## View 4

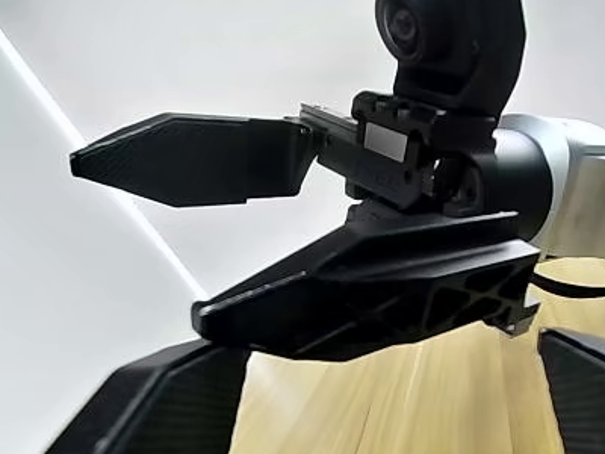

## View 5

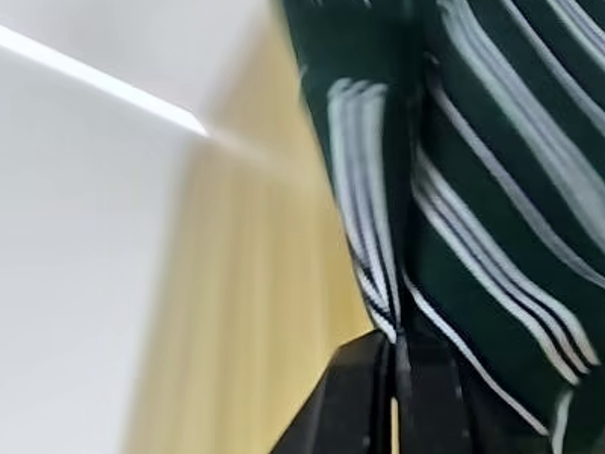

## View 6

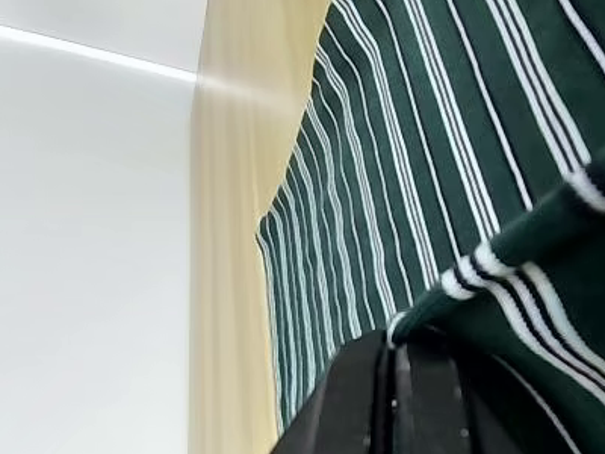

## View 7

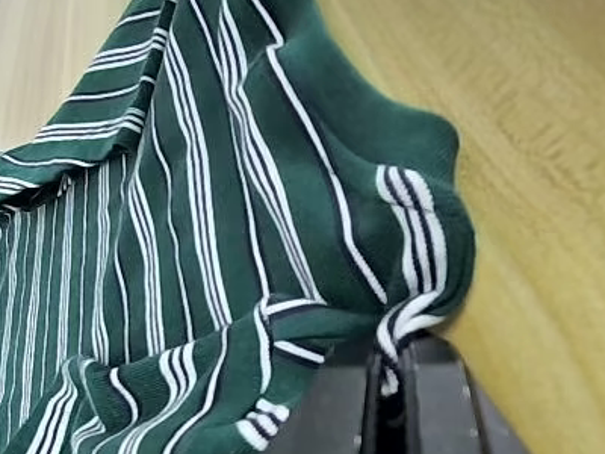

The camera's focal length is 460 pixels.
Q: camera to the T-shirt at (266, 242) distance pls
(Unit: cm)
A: 14
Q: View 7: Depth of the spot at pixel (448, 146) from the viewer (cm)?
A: 11
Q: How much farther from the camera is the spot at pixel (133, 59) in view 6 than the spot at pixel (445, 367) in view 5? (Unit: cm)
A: 95
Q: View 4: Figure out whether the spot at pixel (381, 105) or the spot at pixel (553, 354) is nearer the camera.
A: spot at pixel (553, 354)
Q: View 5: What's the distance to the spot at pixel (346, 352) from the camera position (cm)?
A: 8
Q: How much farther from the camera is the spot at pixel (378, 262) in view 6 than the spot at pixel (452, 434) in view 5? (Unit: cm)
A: 14
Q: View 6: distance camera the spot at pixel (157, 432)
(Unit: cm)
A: 64
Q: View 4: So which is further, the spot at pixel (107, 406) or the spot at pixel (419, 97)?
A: spot at pixel (419, 97)
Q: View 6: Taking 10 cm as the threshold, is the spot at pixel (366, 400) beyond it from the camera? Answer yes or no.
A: No
